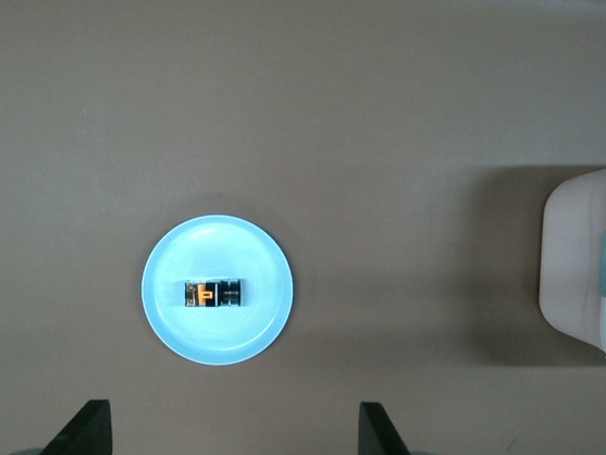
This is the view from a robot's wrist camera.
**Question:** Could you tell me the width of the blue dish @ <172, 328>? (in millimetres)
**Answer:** 188

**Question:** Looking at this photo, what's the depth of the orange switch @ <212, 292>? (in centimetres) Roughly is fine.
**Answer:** 50

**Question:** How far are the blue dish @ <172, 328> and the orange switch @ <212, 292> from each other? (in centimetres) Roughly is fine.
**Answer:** 8

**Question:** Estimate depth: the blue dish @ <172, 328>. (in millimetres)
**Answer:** 537

